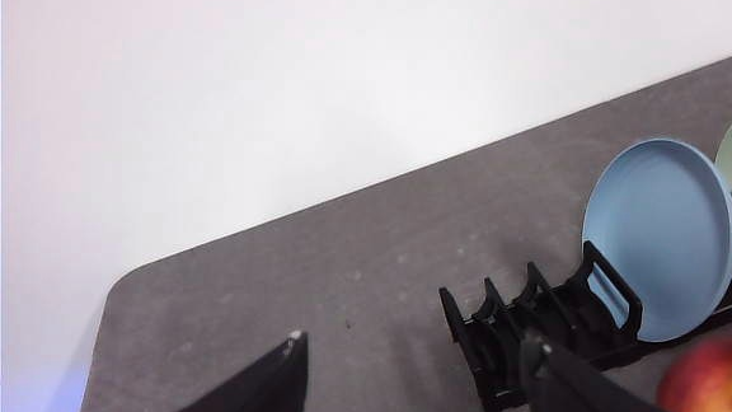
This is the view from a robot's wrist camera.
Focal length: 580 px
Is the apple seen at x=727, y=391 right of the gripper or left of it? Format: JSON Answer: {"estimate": "right"}
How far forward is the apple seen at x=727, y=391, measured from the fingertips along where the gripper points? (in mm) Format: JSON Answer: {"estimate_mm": 209}
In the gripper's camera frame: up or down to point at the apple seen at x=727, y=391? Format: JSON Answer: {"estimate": "down"}
